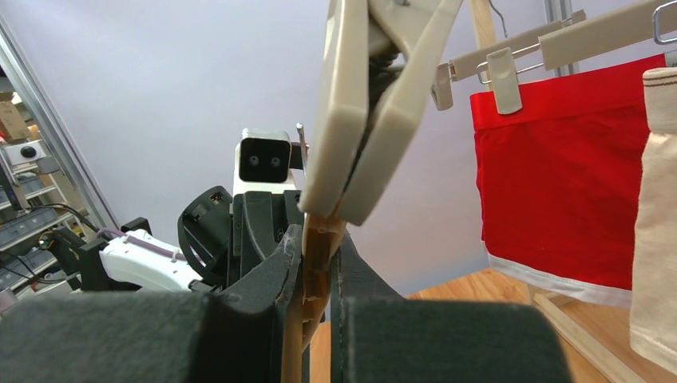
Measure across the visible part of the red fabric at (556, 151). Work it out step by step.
Physical size ≈ 18.4 cm
Endpoints: (539, 270), (568, 76)
Size in pixels = √((568 - 539)² + (270 - 76)²) = 196 px
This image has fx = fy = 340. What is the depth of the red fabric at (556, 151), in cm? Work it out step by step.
Distance from the camera = focal length · physical size / size in pixels = 340 · 18.4 / 196 = 31.9 cm
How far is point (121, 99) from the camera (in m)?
0.686
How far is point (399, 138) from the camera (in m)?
0.072
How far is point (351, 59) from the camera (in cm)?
7.3
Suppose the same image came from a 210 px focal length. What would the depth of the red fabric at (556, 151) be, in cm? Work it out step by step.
Distance from the camera = focal length · physical size / size in pixels = 210 · 18.4 / 196 = 19.7 cm
